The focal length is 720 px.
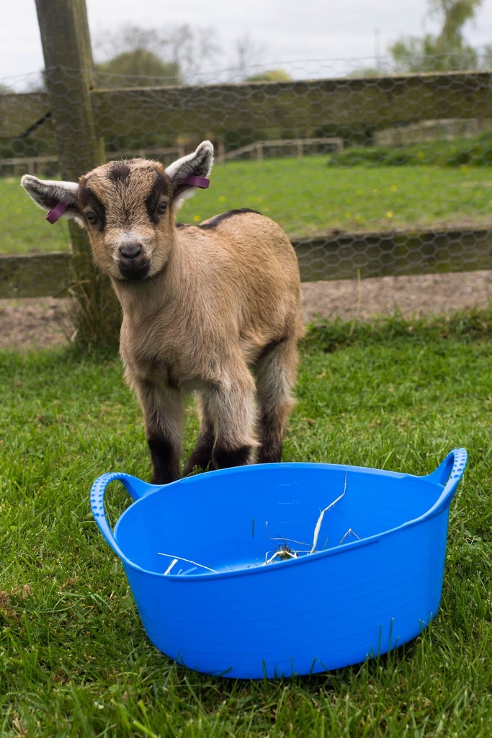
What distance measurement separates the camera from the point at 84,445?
12.8ft

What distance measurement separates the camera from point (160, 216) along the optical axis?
2.96 meters

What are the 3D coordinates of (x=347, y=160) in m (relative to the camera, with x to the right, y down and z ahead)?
(1.82, -3.74, 12.97)

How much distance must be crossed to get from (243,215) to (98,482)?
2.07 meters

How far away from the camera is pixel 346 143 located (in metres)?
14.0

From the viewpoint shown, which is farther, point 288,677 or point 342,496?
point 342,496

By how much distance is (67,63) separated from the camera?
515 cm

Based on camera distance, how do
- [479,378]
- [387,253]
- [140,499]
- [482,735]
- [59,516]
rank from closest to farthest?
[482,735]
[140,499]
[59,516]
[479,378]
[387,253]

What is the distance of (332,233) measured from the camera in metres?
5.62

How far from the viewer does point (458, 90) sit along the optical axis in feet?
17.6

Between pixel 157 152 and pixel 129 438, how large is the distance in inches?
585

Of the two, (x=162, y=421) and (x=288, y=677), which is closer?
(x=288, y=677)

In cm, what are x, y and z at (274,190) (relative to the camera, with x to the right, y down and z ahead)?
(50, -318, 1288)

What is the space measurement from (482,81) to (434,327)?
6.09ft

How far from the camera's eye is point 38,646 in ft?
7.62

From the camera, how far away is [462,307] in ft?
19.6

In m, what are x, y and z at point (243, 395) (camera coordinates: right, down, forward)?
(-0.01, 0.11, 3.16)

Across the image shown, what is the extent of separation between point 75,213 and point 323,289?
3.92 metres

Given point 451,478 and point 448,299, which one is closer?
point 451,478

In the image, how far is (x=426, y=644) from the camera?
217 cm

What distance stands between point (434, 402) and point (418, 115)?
7.66ft

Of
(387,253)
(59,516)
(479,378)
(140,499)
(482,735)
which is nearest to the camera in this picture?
(482,735)

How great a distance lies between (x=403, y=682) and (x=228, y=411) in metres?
1.39
